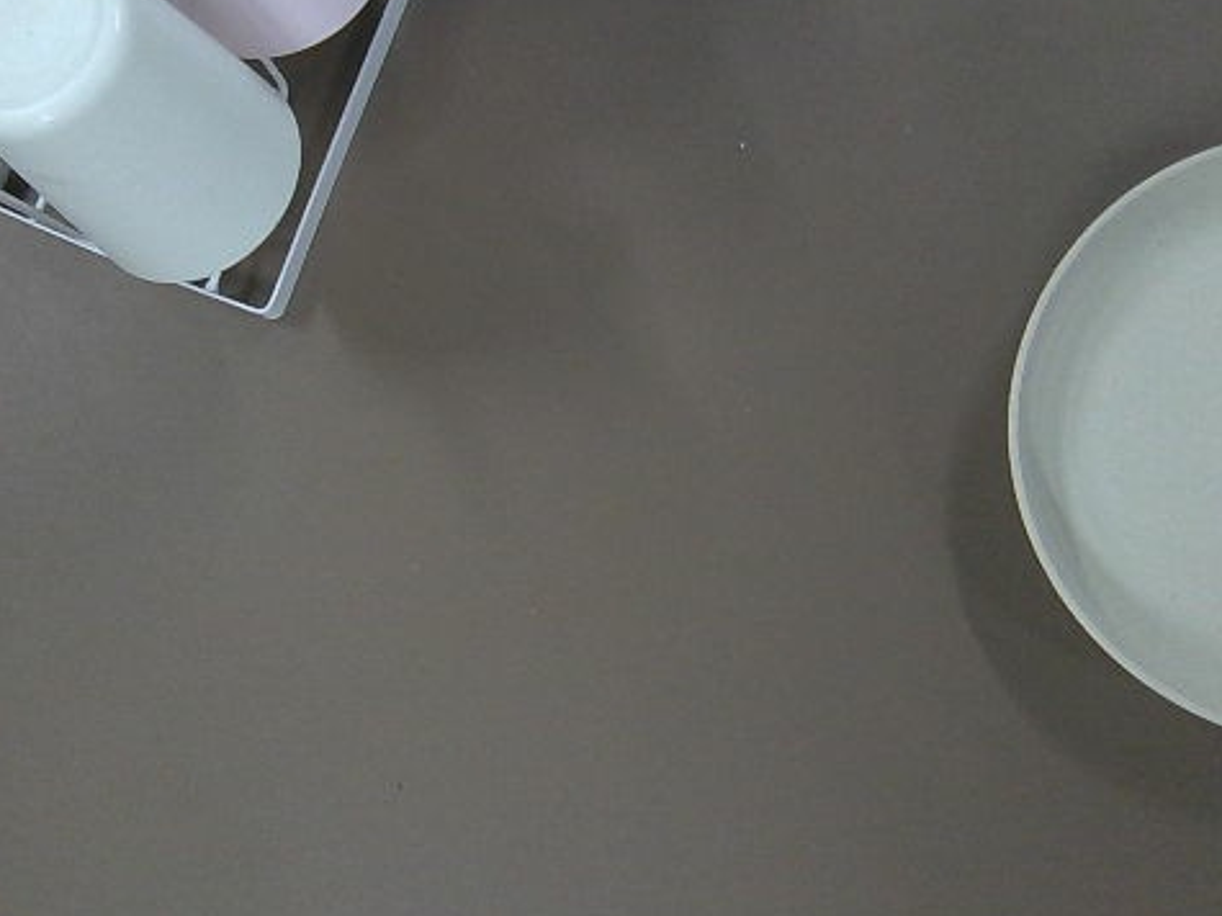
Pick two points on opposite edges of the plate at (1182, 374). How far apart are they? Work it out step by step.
Actual size ≈ 17.9 cm
Opposite edges: (1179, 163), (1179, 703)
Size in the image = 703 − 163 = 540 px
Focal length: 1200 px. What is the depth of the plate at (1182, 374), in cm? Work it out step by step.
Distance from the camera = focal length × actual size ÷ size in the image = 1200 × 17.9 ÷ 540 = 39.8 cm
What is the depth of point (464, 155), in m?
0.455
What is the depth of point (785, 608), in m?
0.425
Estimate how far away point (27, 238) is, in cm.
47.3
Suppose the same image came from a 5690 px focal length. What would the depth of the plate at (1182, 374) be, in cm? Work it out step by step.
Distance from the camera = focal length × actual size ÷ size in the image = 5690 × 17.9 ÷ 540 = 188.6 cm
